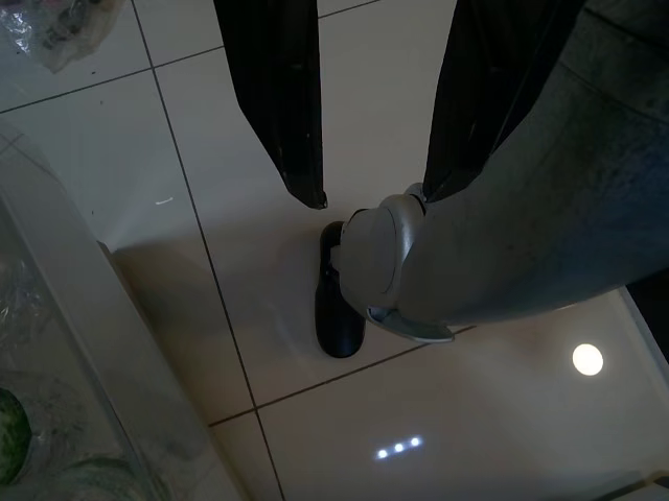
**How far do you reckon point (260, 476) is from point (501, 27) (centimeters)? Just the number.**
60.6

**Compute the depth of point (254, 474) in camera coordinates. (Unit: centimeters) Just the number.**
55.9

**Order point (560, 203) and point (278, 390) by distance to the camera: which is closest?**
point (560, 203)

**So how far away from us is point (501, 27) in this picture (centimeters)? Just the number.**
6.9

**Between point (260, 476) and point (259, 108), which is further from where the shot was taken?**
point (260, 476)

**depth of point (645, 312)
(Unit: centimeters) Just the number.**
63.8

